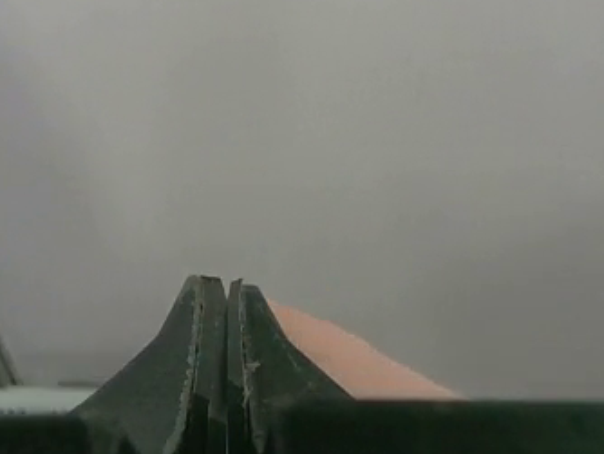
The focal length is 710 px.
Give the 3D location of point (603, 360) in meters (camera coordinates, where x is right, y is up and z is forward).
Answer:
(0.282, -0.126, 0.694)

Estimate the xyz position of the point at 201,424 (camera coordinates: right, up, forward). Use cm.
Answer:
(-1.1, -2.2, 7.9)

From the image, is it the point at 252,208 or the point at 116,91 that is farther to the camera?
the point at 252,208

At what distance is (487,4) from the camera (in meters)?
0.430

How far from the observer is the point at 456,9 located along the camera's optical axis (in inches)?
17.00

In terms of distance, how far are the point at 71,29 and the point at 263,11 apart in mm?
124

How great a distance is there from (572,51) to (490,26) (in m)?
0.056

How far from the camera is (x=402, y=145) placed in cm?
50.9

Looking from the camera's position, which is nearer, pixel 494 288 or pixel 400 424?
pixel 400 424

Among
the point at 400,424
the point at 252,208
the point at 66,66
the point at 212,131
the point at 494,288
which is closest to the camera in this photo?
the point at 400,424

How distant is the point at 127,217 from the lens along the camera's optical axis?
1.858 ft

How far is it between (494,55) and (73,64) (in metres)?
0.273

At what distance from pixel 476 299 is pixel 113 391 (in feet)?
1.883

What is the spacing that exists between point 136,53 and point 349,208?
20.2cm

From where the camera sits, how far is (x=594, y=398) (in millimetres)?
743

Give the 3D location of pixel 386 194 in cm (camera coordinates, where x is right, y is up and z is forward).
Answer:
(6.2, 2.5, 54.3)

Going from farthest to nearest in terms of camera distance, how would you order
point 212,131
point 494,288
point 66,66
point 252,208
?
1. point 494,288
2. point 252,208
3. point 212,131
4. point 66,66

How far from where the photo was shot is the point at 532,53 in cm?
45.3

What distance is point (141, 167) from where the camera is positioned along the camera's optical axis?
52.6 centimetres

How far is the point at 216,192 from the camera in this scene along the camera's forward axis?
0.544m

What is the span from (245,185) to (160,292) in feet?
0.516

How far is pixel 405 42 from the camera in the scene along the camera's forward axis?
448 millimetres

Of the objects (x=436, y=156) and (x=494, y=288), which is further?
(x=494, y=288)
